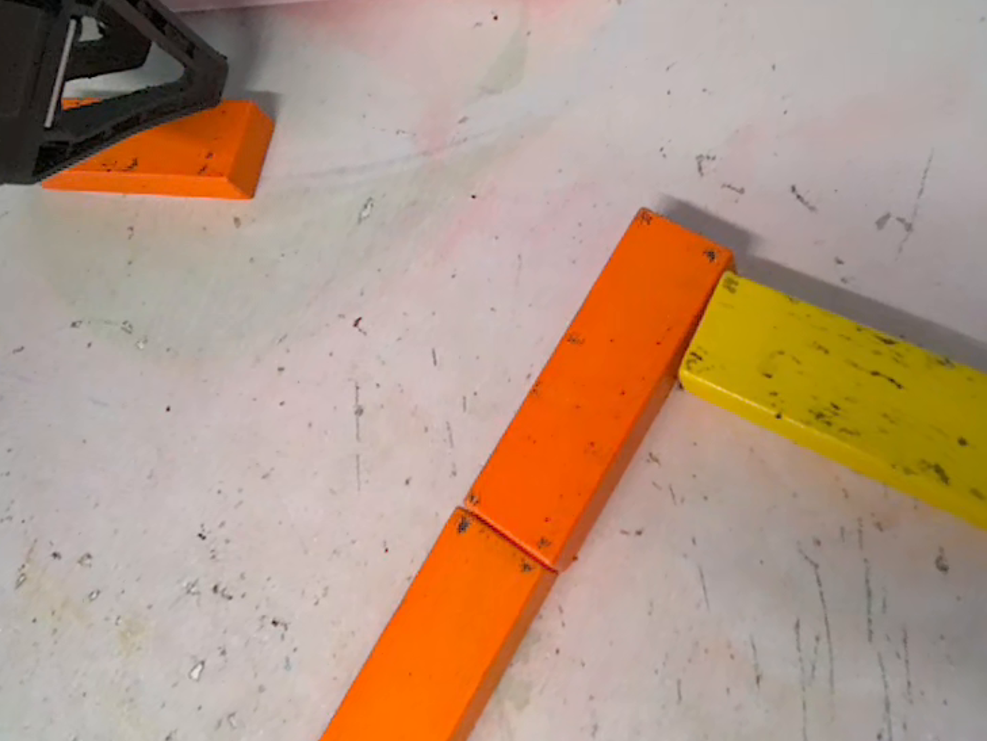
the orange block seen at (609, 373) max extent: 88 millimetres
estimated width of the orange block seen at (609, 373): 30 millimetres
